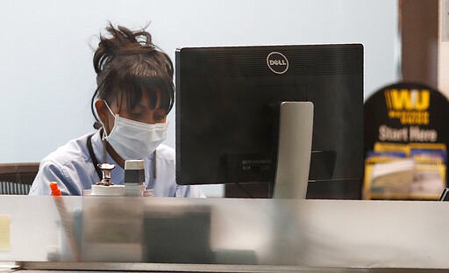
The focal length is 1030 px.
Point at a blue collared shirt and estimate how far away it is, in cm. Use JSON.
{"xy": [85, 174], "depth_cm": 307.7}
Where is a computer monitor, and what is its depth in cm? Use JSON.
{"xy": [253, 114], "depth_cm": 260.5}
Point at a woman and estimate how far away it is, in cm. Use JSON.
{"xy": [121, 120], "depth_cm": 301.8}
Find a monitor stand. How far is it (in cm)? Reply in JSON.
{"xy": [294, 150], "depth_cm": 256.4}
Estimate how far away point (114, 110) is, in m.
3.064
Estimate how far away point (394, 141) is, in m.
3.778
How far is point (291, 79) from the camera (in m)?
2.630
